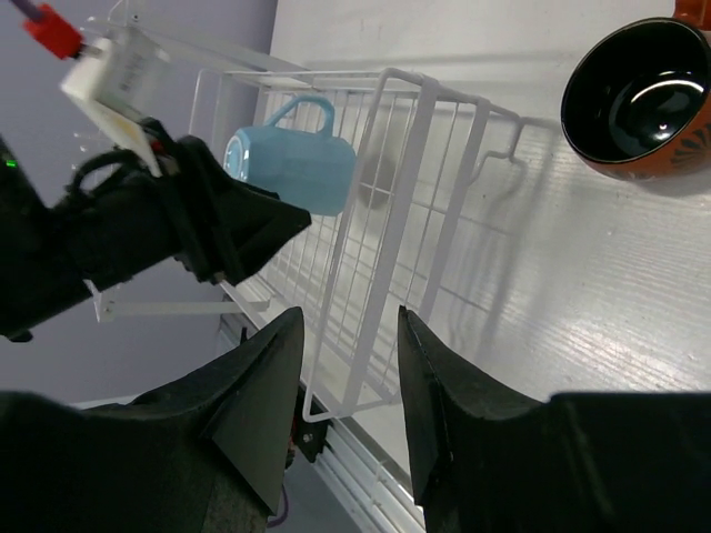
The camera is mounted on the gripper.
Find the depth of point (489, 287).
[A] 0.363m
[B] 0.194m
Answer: [A]
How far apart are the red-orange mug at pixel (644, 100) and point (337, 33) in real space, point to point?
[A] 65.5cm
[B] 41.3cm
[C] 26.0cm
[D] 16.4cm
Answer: [B]
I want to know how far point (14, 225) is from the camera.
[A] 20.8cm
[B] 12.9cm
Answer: [A]
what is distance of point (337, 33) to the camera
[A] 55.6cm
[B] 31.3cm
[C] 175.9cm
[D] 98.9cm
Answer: [A]
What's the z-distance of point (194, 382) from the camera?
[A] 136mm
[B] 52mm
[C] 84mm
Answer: [C]
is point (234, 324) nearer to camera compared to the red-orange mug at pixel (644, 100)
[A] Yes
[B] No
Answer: [B]
